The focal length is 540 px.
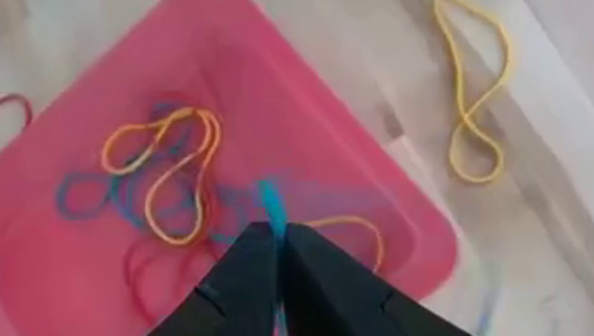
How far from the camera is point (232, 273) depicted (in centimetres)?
8.0

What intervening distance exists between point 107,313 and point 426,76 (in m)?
0.23

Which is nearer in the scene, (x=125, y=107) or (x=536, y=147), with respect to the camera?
(x=536, y=147)

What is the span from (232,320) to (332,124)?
9.95 inches

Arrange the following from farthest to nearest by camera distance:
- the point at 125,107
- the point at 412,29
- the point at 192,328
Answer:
the point at 125,107 > the point at 412,29 > the point at 192,328

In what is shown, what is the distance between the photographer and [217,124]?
12.70 inches

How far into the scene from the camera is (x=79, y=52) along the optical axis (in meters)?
0.34

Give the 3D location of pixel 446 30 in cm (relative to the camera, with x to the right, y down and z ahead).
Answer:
(8.1, -7.6, 30.8)

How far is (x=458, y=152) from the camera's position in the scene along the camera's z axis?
0.30 metres

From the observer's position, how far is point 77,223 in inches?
13.02

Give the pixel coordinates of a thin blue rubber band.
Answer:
(272, 208)

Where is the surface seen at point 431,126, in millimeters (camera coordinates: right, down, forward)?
(72, -23, 306)

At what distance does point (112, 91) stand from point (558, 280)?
26.3 centimetres

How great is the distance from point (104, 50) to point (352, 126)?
16.8 centimetres

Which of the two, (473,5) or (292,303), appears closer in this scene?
(292,303)

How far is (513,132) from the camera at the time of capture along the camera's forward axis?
30.0cm

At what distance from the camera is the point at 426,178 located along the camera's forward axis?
0.997 feet

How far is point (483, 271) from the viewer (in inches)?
11.61
